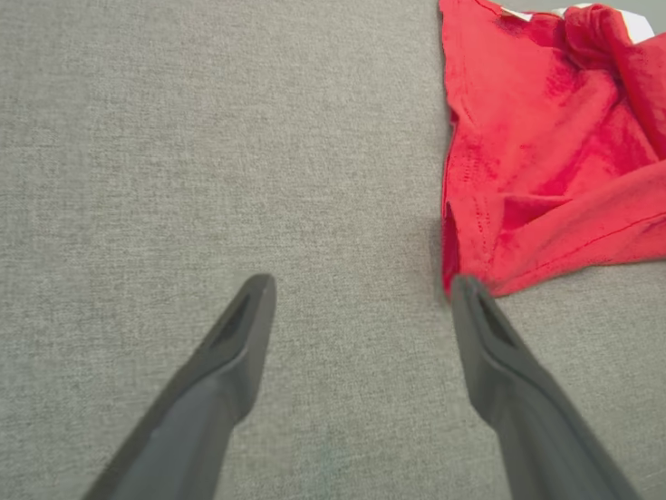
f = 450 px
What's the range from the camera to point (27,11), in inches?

around 8.9 in

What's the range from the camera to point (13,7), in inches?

around 8.9 in

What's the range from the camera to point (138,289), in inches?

around 6.7 in

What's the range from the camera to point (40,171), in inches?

around 7.2 in

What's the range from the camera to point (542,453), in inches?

around 2.5 in

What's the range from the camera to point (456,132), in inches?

around 9.9 in

